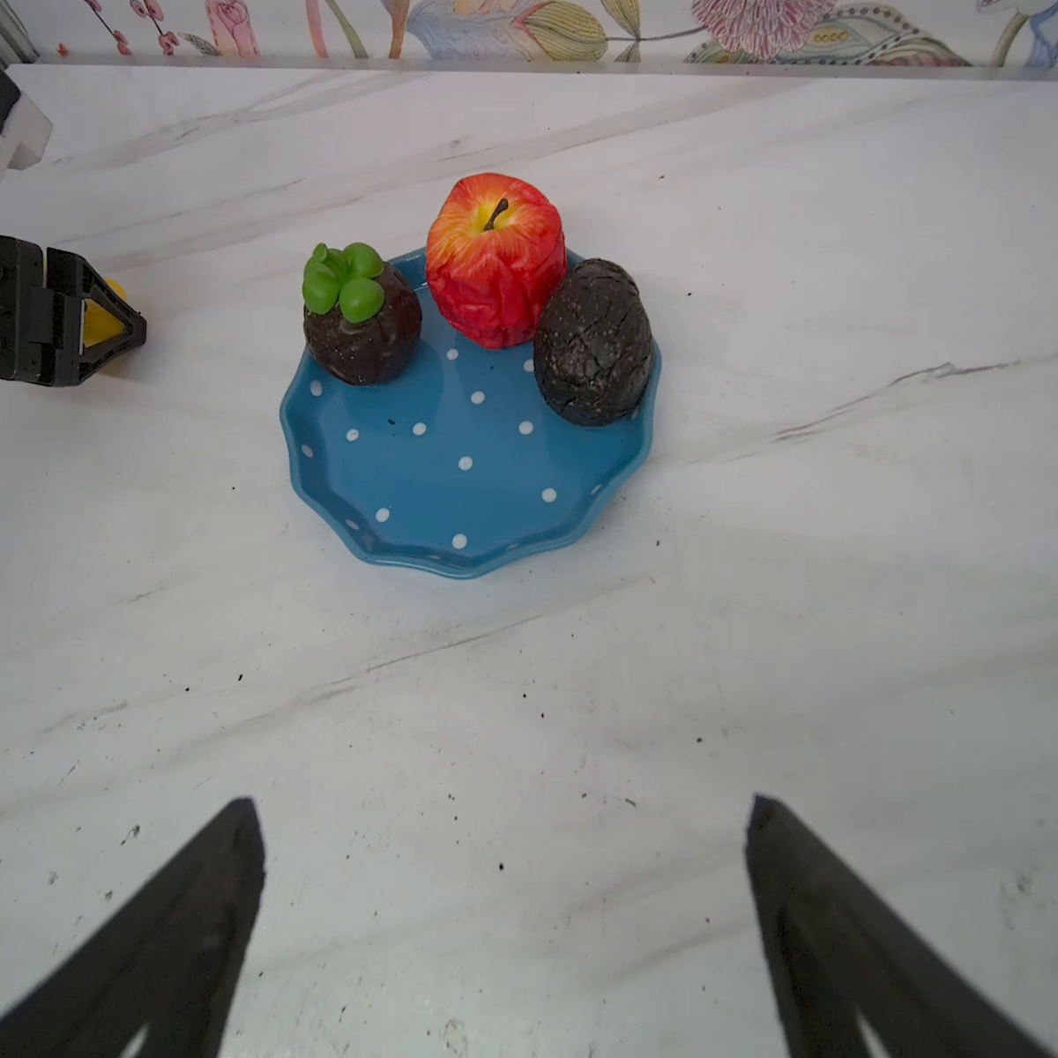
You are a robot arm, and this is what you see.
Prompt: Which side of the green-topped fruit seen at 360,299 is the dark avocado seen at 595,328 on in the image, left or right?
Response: right

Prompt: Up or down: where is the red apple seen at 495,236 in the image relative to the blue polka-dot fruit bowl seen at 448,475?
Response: up

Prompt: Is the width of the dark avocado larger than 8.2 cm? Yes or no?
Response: no

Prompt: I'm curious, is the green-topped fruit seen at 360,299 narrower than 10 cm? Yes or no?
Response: yes

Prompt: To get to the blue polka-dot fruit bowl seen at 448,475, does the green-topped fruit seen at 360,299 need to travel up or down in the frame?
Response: down

